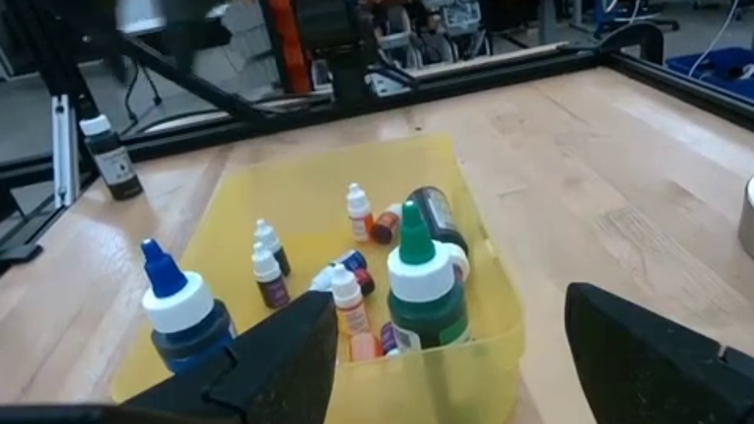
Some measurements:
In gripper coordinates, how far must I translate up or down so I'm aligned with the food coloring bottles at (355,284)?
Down 86 mm.
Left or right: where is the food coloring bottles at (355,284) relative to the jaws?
Left.
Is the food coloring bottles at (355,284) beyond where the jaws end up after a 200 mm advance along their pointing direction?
Nope.
